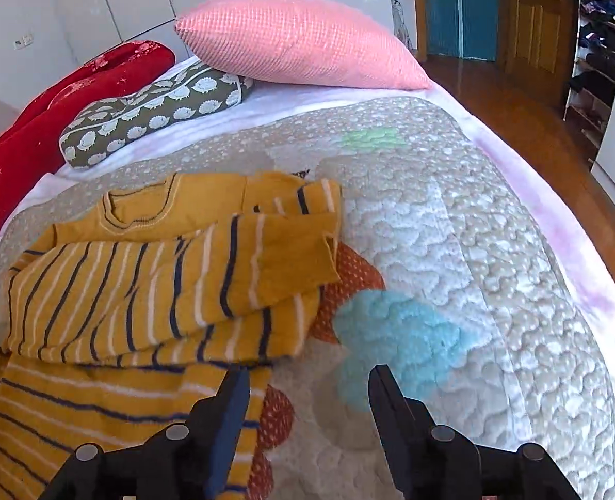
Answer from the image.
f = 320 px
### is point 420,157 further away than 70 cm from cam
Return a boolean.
false

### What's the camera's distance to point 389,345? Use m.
Somewhere near 0.193 m.

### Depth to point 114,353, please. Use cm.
Approximately 19.9 cm.

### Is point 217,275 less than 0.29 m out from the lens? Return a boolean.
true

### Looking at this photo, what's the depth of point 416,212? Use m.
I'd estimate 0.267 m.

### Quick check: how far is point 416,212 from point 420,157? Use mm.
That's roughly 93 mm.

